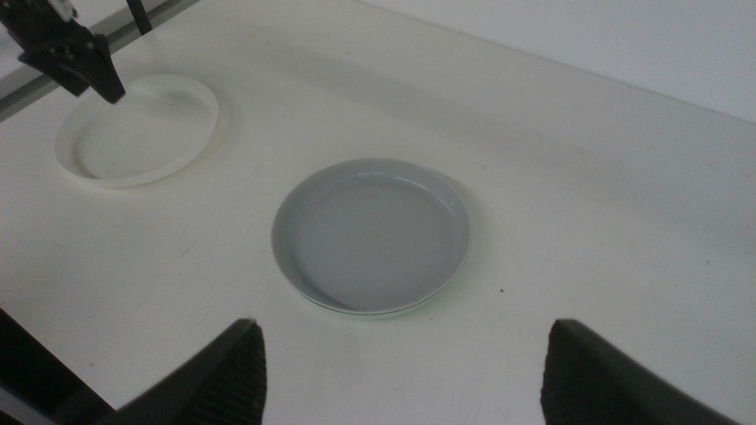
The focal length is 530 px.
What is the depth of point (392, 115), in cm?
61.8
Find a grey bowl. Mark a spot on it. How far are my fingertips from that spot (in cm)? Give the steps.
Where the fingertips would meet: pixel (408, 353), depth ~ 11.9 cm
Grey bowl: pixel (377, 234), depth ~ 51.7 cm
Ahead = object depth - fingertip depth = 51.7 - 11.9 = 39.8 cm
Right of the fingertips ~ -0.8 cm
Down from the fingertips ~ -0.9 cm
Distance = sqrt(ahead**2 + right**2 + down**2) = sqrt(39.8**2 + (-0.8)**2 + (-0.9)**2) = 39.8 cm
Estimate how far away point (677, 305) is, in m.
0.452
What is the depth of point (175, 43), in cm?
75.2
